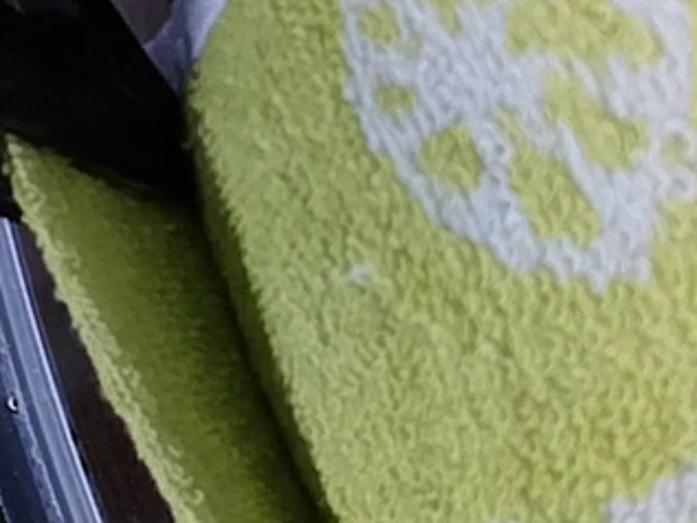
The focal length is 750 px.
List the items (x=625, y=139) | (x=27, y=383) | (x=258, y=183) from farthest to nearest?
(x=27, y=383)
(x=258, y=183)
(x=625, y=139)

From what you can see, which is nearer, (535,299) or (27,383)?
(535,299)

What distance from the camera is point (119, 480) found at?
8.13 inches

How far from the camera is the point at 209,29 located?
0.235 ft

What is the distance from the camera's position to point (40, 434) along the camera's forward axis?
0.307 metres

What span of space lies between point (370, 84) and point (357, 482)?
0.118 feet

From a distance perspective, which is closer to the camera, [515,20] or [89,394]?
[515,20]

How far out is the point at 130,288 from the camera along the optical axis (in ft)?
0.258

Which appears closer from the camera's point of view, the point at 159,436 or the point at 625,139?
the point at 625,139

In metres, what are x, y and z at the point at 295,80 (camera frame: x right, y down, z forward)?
(-0.004, -0.015, 0.062)

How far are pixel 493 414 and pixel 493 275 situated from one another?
0.033 feet

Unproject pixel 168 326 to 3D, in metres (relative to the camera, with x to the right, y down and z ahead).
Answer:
(-0.019, 0.007, 0.079)

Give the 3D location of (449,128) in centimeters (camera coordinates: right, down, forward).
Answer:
(0.7, -0.9, 5.1)

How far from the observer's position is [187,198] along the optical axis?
0.290 feet

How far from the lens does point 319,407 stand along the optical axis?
0.229ft

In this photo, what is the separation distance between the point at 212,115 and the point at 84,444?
19.7 centimetres

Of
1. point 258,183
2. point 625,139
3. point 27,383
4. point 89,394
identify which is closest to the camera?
point 625,139

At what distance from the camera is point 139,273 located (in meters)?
0.080

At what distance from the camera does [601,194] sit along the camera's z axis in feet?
0.140

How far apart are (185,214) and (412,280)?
1.58 inches

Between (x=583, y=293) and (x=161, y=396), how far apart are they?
0.152 ft

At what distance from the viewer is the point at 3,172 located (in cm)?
7.9
